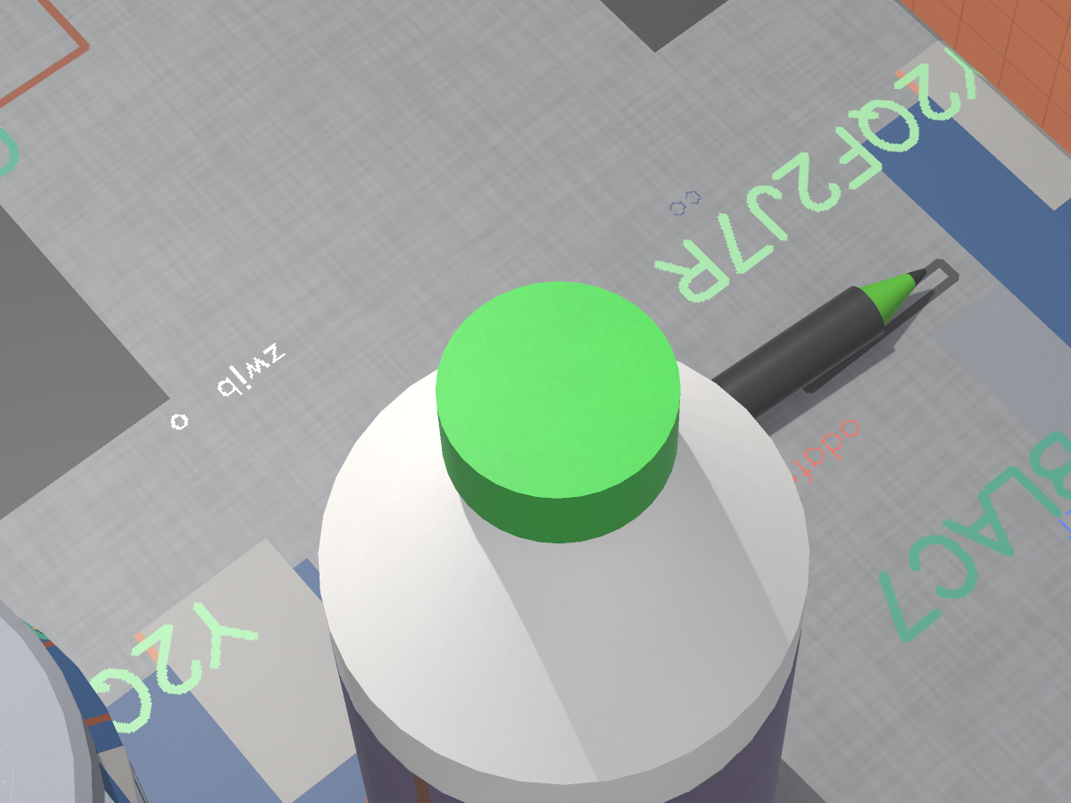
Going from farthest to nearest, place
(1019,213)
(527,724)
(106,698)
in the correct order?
(1019,213), (106,698), (527,724)

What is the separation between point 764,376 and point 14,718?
0.183 metres

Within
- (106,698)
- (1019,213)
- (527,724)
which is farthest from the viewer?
(1019,213)

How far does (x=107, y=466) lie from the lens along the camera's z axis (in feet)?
1.676

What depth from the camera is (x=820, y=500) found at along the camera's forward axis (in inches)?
19.85

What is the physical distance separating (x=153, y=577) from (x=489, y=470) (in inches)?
7.15

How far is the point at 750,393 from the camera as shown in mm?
503

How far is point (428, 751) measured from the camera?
368mm

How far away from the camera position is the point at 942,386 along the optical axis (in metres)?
0.514

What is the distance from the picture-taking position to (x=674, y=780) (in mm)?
373

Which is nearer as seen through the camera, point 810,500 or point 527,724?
point 527,724

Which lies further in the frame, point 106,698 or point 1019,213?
point 1019,213

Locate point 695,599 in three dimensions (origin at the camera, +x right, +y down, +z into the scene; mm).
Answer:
(21, 26, 357)

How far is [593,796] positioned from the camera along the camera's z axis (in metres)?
0.369

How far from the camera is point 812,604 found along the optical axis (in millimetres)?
495

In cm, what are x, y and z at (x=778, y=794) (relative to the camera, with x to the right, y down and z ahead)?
(4.2, 6.8, 47.8)

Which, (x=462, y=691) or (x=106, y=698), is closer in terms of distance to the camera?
(x=462, y=691)

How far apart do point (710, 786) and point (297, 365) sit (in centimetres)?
16.4

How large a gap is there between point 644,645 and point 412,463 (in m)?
0.039

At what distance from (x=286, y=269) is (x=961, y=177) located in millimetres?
132

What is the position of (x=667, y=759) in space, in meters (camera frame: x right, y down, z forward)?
(0.017, 0.047, 0.365)

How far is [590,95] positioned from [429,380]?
0.171 metres

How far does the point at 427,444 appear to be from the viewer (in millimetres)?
361
